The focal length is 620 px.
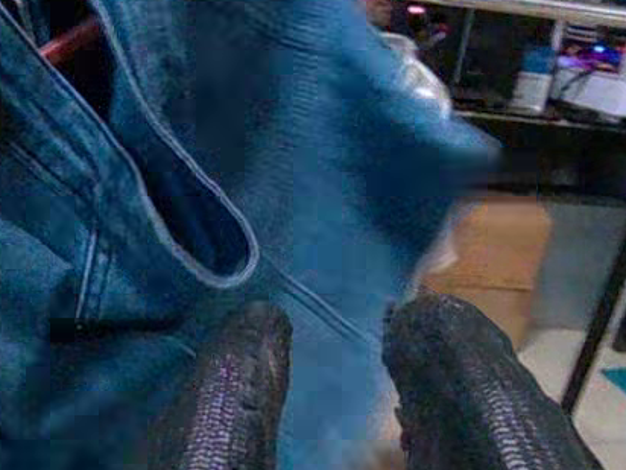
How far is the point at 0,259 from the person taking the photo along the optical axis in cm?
21.2

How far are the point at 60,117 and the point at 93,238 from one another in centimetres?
4.2

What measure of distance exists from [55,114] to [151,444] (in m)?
0.170

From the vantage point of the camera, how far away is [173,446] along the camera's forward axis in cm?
6.4

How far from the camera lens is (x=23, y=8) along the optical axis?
0.218 m

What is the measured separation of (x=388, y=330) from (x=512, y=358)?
0.021m

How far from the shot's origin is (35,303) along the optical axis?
217 mm

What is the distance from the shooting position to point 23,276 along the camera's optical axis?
8.44 inches

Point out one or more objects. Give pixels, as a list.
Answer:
- red hanger (73, 40)

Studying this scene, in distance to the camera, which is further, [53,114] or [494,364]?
[53,114]

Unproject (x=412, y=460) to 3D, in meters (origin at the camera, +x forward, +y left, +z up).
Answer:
(0.085, -0.014, -0.031)

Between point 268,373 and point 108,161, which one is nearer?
point 268,373

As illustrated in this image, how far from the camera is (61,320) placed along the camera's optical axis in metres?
0.221

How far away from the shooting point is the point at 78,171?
0.696ft

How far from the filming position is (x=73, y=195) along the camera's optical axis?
8.46 inches

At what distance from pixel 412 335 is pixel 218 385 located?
1.17 inches

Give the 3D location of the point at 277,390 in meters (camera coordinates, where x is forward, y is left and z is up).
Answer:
(0.074, 0.004, -0.019)
